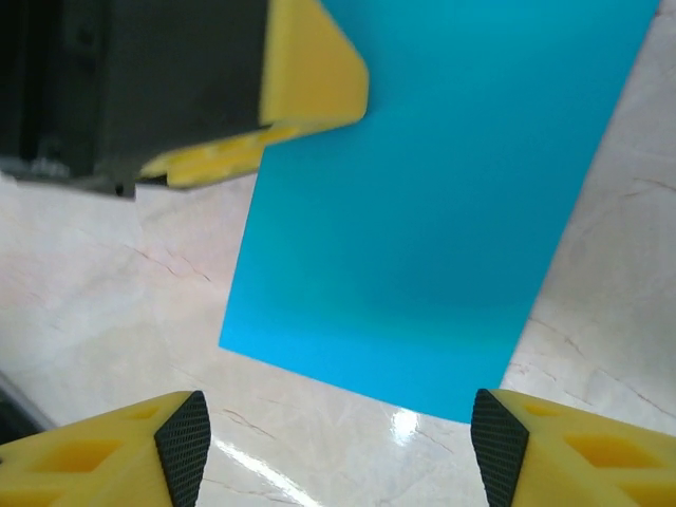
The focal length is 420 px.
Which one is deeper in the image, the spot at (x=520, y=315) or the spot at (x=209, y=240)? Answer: the spot at (x=209, y=240)
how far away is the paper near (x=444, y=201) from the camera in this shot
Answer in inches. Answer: 5.2 in
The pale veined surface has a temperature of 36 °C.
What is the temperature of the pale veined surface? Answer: 36 °C
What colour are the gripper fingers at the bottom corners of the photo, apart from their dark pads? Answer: Yellow
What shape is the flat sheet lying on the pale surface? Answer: Rectangular
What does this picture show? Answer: A flat blue sheet lies on a pale, veined, shiny surface, with a black and yellow object above it and two yellow gripper fingers at the bottom corners.
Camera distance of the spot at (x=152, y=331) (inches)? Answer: 9.2 in
